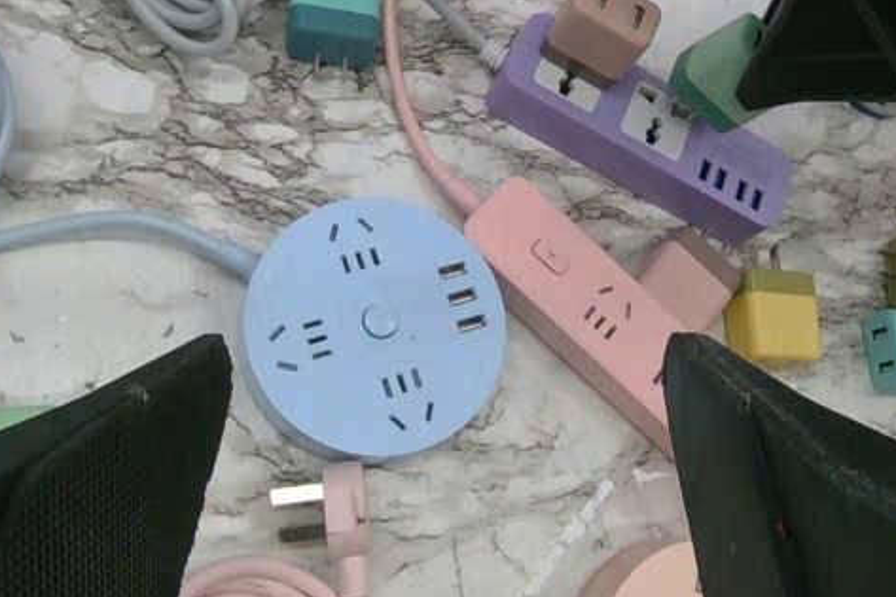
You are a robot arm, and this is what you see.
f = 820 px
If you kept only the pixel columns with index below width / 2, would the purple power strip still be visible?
no

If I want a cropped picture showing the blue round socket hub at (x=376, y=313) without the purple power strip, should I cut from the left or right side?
right

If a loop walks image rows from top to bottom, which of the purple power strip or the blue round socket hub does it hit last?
the blue round socket hub

